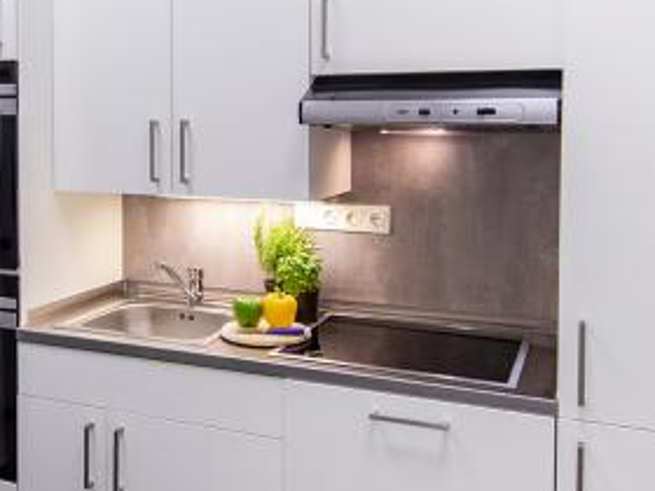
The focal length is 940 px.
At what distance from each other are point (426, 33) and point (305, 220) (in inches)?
30.9

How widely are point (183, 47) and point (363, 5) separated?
52 cm

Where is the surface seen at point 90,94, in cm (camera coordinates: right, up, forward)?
(-67, 43, 265)

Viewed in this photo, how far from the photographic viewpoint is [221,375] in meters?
2.33

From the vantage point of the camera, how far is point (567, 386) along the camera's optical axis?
78.7 inches

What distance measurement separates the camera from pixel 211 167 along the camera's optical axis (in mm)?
2500

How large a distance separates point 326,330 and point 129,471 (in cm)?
67

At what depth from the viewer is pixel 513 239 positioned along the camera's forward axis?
8.49 feet

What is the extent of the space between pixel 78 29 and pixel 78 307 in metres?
0.84

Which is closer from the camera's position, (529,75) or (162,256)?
(529,75)

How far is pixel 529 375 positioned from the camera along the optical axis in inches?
87.9

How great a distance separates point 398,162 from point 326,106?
0.50 meters

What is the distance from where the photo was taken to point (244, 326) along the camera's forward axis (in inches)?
102

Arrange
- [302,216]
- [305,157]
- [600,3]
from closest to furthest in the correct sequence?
[600,3]
[305,157]
[302,216]

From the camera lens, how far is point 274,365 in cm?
226

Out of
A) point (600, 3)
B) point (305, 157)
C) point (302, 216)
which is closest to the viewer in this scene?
point (600, 3)

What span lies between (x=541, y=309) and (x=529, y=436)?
0.60 meters

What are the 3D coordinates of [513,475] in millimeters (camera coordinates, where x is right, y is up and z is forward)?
(400, -499, 2045)

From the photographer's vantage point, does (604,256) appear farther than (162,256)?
No

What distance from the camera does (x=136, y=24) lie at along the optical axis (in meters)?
2.57

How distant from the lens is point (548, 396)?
2.05 meters

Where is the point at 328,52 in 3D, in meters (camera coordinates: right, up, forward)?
(0.00, 0.48, 2.34)
